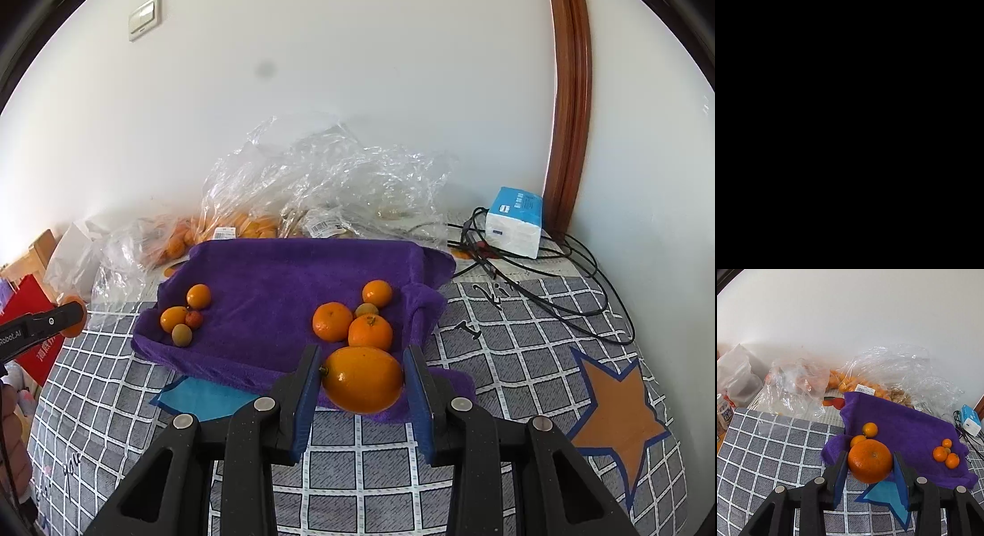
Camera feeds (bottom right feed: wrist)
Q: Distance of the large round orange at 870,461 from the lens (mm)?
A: 102 mm
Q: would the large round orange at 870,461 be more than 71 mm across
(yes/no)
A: no
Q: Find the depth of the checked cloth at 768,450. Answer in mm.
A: 206 mm
